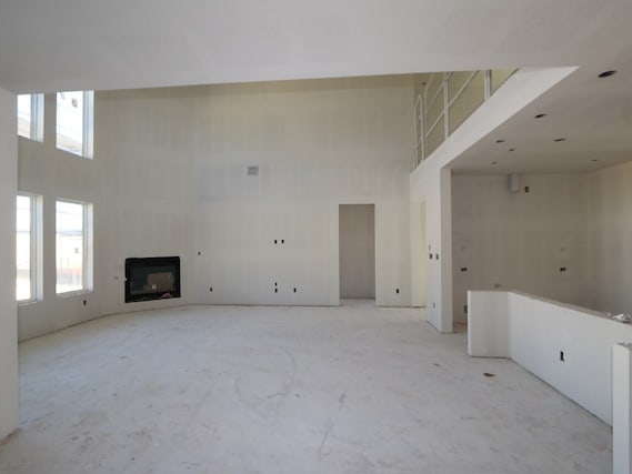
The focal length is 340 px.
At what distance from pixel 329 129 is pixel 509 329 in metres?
5.82

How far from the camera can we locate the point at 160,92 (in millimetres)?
7879

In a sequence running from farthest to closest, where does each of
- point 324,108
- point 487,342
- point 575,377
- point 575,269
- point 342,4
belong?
1. point 324,108
2. point 575,269
3. point 487,342
4. point 575,377
5. point 342,4

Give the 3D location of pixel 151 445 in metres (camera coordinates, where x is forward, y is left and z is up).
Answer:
(2.52, 1.23, -1.56)

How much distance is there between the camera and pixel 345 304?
8267 millimetres

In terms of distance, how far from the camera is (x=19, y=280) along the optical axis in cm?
532

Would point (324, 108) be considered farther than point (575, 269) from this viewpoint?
Yes

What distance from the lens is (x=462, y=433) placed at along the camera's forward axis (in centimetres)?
269

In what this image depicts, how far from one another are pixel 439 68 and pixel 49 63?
2.67 meters

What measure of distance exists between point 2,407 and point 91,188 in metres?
5.13

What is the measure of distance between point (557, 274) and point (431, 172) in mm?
3047

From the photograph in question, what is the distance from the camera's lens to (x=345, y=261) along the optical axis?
9.24 m

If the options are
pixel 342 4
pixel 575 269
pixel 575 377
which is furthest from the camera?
pixel 575 269

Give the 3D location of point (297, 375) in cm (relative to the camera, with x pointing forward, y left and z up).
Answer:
(388, 22, -159)

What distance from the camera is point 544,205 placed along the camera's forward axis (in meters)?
6.38

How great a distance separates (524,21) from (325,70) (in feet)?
3.97

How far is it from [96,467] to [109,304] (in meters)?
5.62

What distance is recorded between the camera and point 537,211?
6.40 metres

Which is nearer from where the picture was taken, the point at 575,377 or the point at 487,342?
the point at 575,377

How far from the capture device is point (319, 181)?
8.20 m

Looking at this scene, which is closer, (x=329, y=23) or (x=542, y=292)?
(x=329, y=23)

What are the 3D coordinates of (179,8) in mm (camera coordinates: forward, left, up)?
(1722, 700, 1172)

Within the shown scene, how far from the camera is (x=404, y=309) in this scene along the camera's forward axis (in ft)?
25.2
